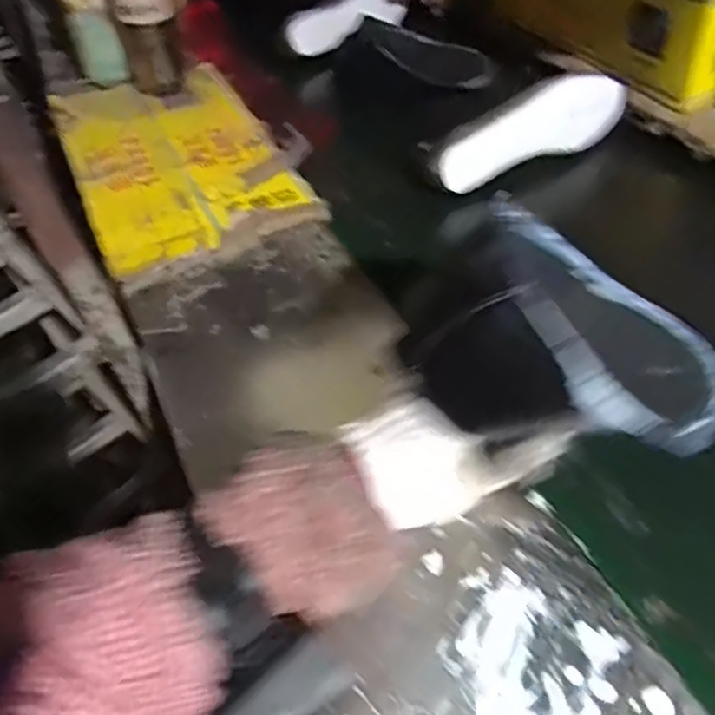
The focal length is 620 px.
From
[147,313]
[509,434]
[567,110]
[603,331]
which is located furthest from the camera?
[567,110]

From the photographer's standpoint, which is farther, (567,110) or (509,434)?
(567,110)

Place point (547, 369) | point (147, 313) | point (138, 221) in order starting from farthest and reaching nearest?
point (138, 221)
point (147, 313)
point (547, 369)

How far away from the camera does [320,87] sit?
980 millimetres

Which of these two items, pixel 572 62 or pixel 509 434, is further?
pixel 572 62

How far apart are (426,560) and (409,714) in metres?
0.091

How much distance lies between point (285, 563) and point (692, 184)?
0.719 meters

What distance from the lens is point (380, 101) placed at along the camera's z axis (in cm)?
97.5

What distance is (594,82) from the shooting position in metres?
0.754

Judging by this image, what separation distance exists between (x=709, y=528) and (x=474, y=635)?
35.0 cm

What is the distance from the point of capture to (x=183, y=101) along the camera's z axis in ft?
2.872

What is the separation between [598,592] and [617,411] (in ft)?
0.508

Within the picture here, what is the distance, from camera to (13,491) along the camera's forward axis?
25.70 inches

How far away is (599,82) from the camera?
757 mm

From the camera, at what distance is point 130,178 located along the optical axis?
2.422 feet

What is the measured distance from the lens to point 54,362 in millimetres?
529

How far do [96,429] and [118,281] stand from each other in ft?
0.688

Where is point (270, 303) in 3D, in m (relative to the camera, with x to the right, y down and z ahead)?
(-0.082, -0.051, 0.589)

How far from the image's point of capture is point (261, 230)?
26.14 inches

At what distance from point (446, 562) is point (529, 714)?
98 mm

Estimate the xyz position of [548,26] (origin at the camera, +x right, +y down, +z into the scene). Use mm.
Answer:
(344, -594, 1120)

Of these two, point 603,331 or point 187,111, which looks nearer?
point 603,331

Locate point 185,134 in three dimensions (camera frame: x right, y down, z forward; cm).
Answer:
(-22.7, -29.4, 82.2)
